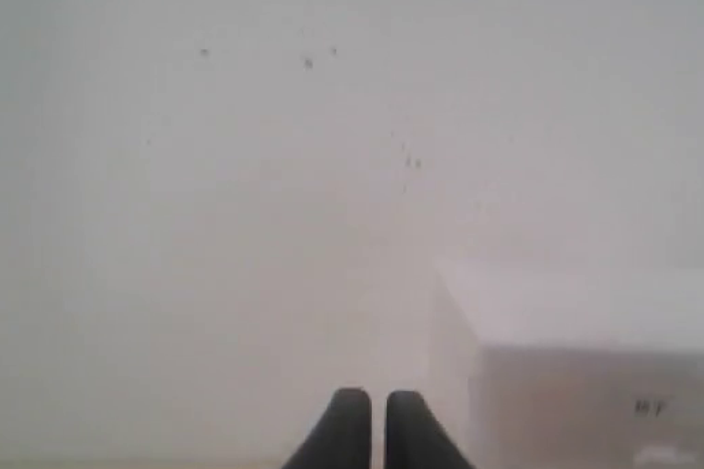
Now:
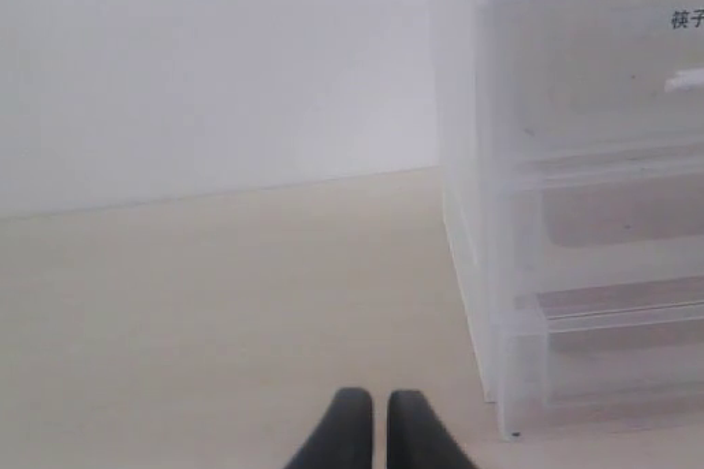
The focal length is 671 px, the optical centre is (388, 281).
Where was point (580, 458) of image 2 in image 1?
out of view
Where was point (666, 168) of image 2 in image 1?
out of view
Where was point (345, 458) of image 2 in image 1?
on the gripper
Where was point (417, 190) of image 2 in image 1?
out of view
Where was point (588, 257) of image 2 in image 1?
out of view
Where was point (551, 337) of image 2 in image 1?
out of view
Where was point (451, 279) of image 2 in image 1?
out of view
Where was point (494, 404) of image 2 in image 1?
out of view
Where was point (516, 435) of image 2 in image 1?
out of view
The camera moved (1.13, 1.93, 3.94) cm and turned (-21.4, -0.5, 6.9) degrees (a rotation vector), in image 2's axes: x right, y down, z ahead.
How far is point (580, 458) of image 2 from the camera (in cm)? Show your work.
In image 1: out of view, so can't triangulate
Depth ≈ 35.7 cm
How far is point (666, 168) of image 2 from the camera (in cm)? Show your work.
In image 1: out of view, so can't triangulate
Depth ≈ 30.1 cm
